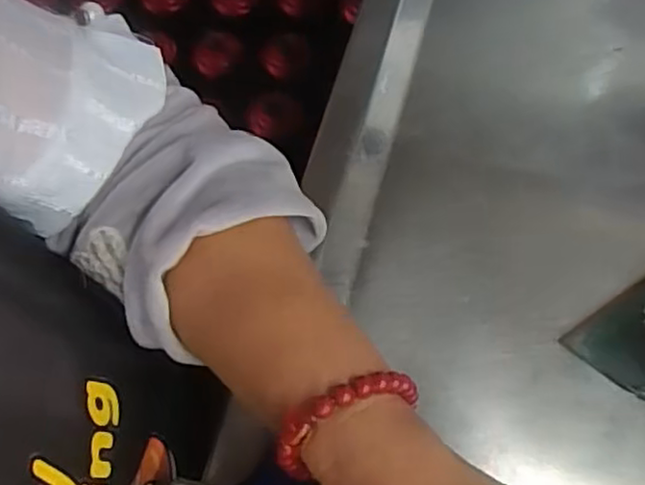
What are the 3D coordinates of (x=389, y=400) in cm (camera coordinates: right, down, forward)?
(2.4, 5.6, 24.1)

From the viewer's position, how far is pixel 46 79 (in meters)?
0.27

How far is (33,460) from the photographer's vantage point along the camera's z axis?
22.5 cm

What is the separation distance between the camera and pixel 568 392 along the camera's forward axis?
0.35 m

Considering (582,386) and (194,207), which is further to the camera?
(582,386)

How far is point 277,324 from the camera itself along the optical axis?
26.1 centimetres

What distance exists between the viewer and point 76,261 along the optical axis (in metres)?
0.32

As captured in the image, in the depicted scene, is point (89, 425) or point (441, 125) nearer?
point (89, 425)

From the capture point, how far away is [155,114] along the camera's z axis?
309 mm

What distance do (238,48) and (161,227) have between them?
2.350 ft

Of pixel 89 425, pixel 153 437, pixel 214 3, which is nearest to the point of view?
pixel 89 425

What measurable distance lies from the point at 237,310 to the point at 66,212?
9.7 centimetres

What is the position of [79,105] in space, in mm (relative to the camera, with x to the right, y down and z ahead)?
(-102, -58, 284)

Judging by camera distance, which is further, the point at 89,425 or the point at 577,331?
the point at 577,331

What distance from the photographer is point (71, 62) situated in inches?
11.08

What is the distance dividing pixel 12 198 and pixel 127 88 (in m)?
0.07

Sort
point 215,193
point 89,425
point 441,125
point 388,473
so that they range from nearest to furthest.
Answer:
point 388,473
point 89,425
point 215,193
point 441,125

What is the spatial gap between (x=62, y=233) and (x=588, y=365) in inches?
10.76

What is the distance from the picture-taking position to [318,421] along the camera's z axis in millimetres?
233

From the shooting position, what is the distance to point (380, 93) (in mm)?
413

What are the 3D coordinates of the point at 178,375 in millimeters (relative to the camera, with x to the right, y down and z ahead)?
(-76, 70, 362)

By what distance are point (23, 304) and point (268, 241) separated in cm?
9.6

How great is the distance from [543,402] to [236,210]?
0.624ft
